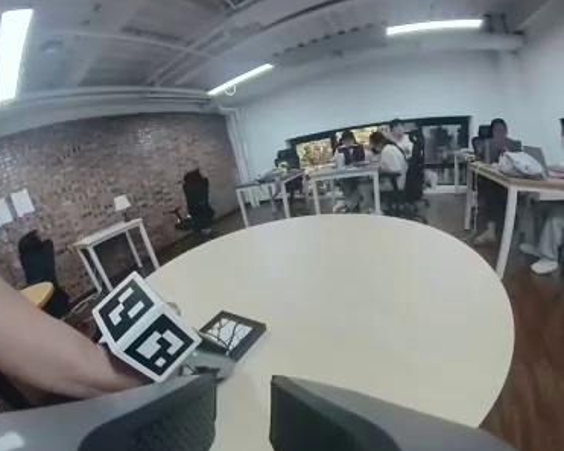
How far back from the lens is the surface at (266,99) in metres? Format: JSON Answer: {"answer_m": 4.22}
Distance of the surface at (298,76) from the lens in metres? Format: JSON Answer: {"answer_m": 3.68}
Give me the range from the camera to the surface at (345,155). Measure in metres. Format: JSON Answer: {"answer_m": 2.47}
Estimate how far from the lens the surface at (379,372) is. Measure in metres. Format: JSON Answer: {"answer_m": 0.25}
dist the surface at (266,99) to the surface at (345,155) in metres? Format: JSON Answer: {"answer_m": 2.56}
